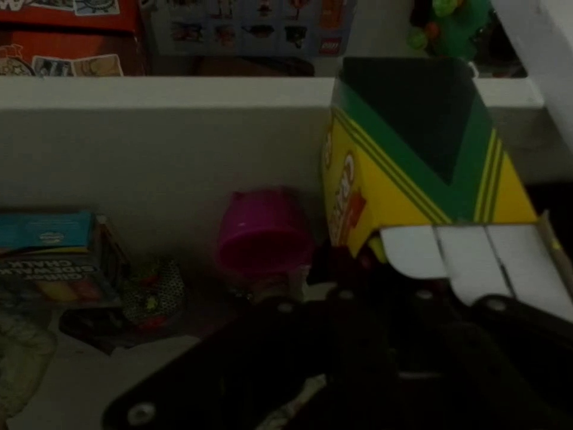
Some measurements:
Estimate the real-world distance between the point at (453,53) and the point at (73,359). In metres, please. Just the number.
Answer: 0.546
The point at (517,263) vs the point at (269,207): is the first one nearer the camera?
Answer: Yes
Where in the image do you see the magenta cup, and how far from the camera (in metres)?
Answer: (268,217), 0.236 meters
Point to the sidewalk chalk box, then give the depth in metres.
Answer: (12,239), 0.232 meters
